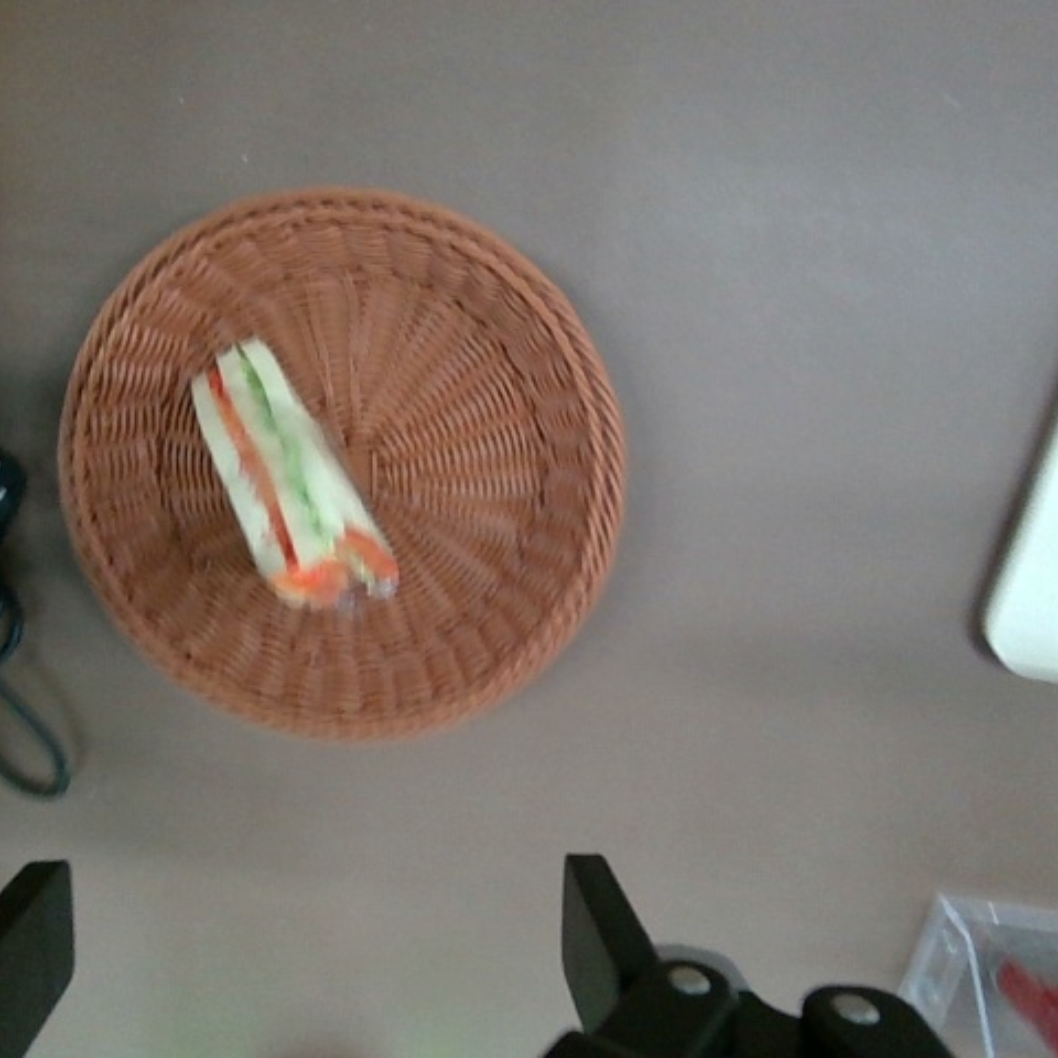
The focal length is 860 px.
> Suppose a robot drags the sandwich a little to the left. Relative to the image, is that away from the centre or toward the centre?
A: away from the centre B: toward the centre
A
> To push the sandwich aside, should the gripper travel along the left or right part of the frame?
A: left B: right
A
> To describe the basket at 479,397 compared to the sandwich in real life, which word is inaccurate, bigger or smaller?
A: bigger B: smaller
B
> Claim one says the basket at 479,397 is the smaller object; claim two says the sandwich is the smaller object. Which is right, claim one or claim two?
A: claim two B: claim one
A
